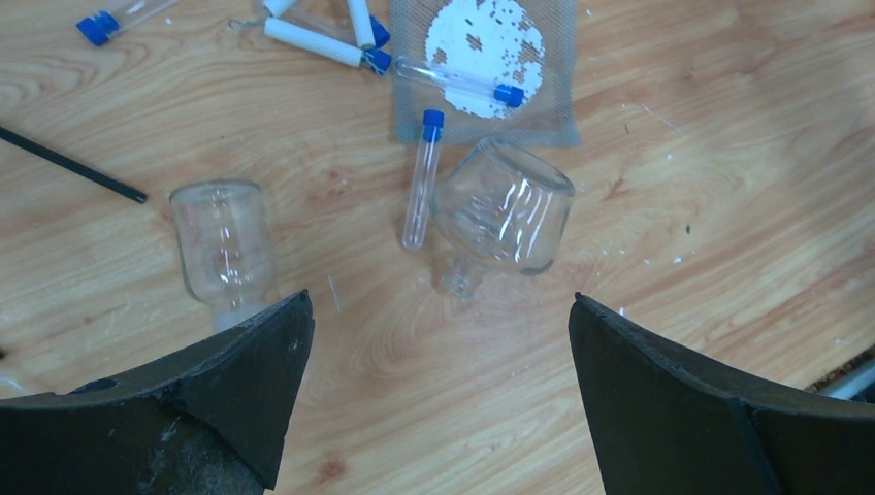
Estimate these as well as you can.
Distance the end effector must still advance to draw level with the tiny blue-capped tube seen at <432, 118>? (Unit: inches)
roughly 5.9 inches
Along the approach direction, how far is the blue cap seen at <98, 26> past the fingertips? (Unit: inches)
roughly 6.4 inches
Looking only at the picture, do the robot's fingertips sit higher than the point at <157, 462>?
yes
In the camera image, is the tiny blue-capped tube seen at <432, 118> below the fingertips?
no
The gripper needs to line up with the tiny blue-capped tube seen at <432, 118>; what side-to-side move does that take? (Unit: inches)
left 0.3 inches
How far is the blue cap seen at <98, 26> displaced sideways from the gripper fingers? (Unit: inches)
left 7.3 inches
